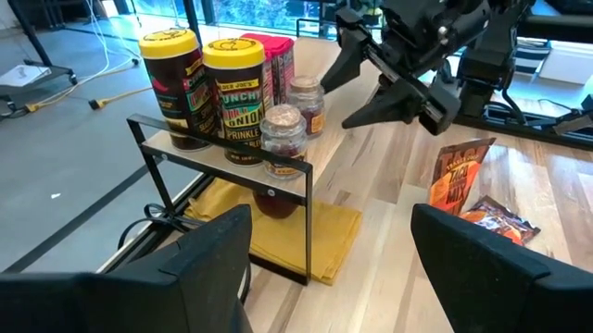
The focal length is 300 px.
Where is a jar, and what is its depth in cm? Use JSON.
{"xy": [306, 93], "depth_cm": 30.3}
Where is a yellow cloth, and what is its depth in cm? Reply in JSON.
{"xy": [279, 234], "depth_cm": 40.3}
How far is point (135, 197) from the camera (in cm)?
154.1
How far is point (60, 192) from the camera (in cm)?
156.9
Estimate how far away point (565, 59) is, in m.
2.482
